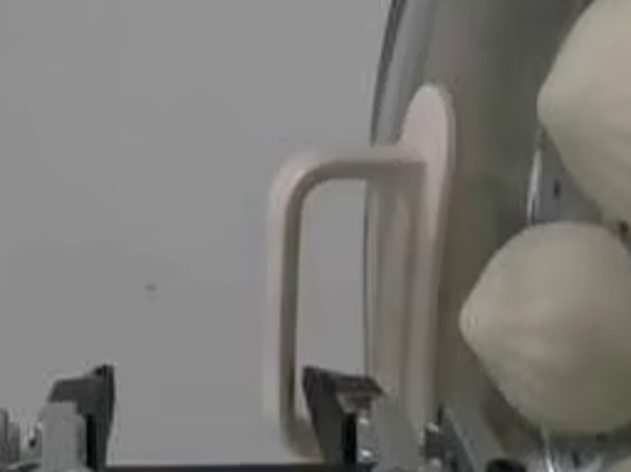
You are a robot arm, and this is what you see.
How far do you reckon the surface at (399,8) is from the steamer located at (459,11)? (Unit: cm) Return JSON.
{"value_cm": 2.3}

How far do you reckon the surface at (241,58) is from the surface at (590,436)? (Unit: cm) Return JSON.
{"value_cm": 30.4}

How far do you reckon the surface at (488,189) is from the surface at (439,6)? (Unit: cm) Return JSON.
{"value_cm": 8.7}

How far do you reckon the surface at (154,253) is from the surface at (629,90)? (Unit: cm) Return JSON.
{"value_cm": 34.2}

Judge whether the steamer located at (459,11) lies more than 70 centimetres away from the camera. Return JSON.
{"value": false}

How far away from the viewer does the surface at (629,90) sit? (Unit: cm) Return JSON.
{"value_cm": 23.0}

